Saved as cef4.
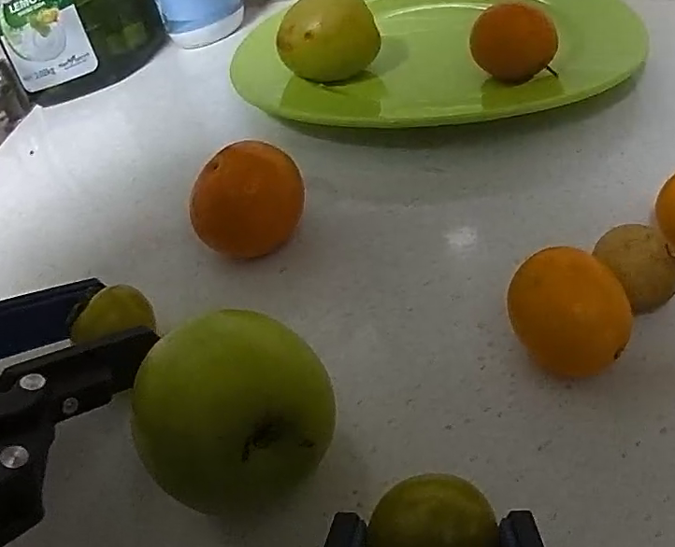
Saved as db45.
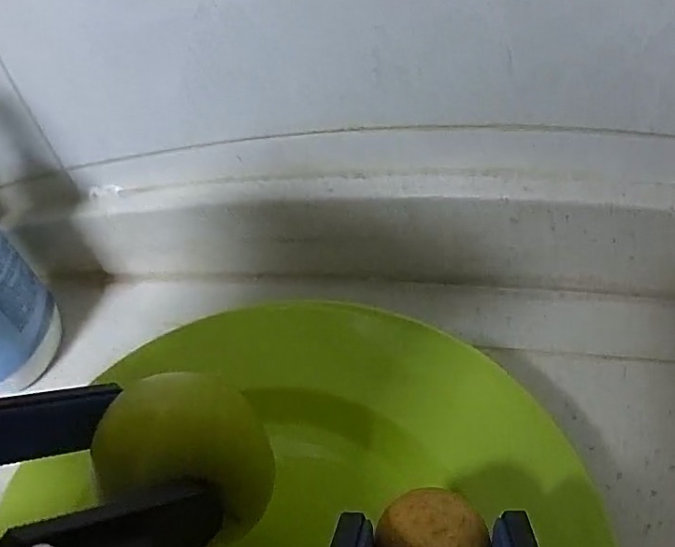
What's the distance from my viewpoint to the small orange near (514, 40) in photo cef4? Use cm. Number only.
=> 23.1
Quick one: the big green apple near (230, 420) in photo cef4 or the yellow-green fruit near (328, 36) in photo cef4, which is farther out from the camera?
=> yellow-green fruit
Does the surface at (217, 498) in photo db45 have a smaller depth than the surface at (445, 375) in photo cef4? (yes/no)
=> Yes
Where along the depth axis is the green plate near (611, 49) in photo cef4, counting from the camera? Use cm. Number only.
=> 24.4
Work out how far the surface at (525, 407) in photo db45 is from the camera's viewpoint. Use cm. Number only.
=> 15.5
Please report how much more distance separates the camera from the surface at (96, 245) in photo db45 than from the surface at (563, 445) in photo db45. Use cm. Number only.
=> 13.7
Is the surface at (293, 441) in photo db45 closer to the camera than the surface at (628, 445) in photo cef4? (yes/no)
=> No
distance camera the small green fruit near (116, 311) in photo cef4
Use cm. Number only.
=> 17.1
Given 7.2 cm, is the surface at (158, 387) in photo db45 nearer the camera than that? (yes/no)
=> No
